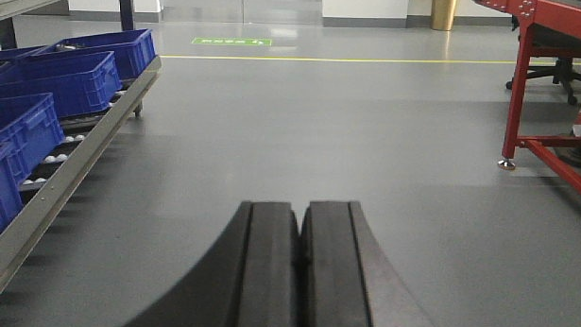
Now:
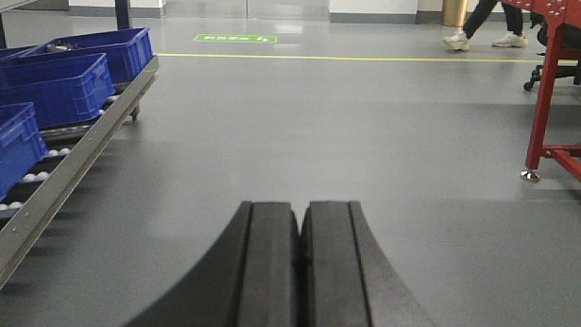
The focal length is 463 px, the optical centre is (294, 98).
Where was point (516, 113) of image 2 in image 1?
[497, 110]
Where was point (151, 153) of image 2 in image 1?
[154, 146]
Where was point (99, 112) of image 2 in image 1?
[109, 105]
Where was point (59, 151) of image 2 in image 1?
[74, 137]
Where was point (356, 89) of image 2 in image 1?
[347, 88]
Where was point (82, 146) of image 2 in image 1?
[95, 133]
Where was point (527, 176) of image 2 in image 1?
[504, 164]
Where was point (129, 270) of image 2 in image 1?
[138, 246]
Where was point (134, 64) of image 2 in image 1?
[139, 62]
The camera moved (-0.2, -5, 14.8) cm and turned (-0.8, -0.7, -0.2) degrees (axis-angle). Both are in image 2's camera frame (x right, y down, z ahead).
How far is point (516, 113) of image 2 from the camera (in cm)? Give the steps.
Match in image 1: (497, 110)
Lens distortion: small
Corrected for the turn = (497, 110) rotated by (0.8, 0.7, 0.2) degrees = (504, 104)
Disparity in x = 504 - 516 = -12 px
Pixels from centre = 504 - 294 = 210 px
Depth = (focal length * move right - pixels from centre * move ahead) / disparity = (463 * (-0.2) - 210 * 14.8) / (-12) = (-92.6 - 3108) / (-12) = -3200.6 / (-12) = 266.7 cm
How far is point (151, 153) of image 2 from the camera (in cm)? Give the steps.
Match in image 1: (154, 146)
Lens distortion: small
Corrected for the turn = (154, 146) rotated by (0.8, 0.7, 0.2) degrees = (160, 139)
Disparity in y = 139 - 153 = -14 px
Pixels from centre = 139 - 98 = 41 px
Depth = (focal length * move down - pixels from centre * move ahead) / disparity = (463 * (-5) - 41 * 14.8) / (-14) = (-2315 - 606.8) / (-14) = -2921.8 / (-14) = 208.7 cm
